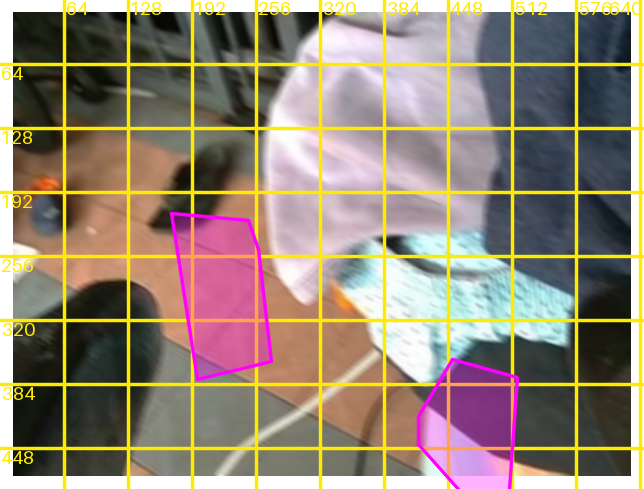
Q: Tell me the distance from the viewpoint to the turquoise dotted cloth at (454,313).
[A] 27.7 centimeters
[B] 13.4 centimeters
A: [A]
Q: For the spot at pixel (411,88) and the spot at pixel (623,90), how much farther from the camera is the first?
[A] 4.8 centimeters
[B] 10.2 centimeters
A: [B]
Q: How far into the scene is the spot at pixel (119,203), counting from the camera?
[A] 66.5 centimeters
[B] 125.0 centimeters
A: [B]
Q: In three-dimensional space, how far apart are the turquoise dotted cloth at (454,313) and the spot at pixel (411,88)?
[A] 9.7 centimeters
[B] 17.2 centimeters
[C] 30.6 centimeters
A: [A]
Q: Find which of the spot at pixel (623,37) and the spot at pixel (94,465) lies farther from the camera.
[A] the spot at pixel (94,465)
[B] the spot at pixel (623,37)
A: [B]
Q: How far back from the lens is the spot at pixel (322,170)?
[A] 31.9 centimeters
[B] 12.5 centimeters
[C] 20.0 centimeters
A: [A]
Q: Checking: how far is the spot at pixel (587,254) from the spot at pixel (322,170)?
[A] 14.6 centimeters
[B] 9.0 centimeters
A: [A]
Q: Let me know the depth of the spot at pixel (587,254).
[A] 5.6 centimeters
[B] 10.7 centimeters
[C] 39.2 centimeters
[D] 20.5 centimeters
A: [D]
